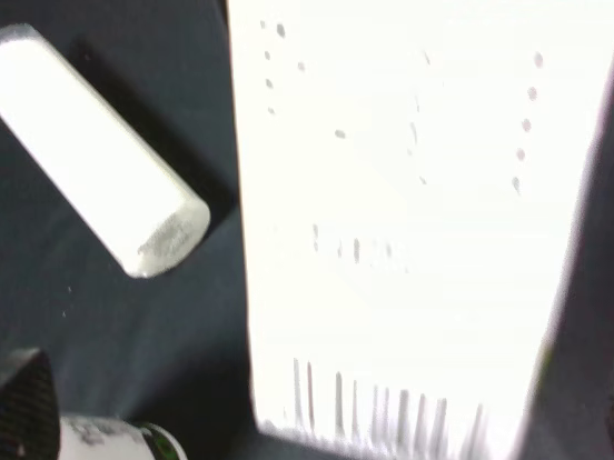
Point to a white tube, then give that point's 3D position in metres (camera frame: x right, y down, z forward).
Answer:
(83, 147), at (-0.113, -0.042, 0.342)

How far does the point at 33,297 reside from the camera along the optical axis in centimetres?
36.1

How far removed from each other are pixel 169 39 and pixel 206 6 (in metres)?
0.03

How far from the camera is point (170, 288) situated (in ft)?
1.12

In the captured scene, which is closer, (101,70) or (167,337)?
(167,337)

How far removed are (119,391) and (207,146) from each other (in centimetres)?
13.7

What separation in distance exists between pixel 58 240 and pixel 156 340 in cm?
8.8

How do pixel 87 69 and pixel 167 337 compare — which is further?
pixel 87 69

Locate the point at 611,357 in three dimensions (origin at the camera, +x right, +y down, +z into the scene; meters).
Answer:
(0.127, 0.053, 0.285)

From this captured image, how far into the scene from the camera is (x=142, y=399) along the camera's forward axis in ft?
1.07

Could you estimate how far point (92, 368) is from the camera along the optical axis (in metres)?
0.34

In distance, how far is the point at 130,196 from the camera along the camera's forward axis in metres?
0.33

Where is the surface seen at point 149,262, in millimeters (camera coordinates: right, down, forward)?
(-77, 16, 329)

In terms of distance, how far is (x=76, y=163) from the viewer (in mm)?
340

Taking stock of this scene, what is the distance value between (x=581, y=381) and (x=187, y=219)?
19.1 cm

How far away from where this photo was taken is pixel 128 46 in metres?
0.41

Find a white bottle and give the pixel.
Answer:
(122, 453)

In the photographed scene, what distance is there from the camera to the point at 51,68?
0.37 metres
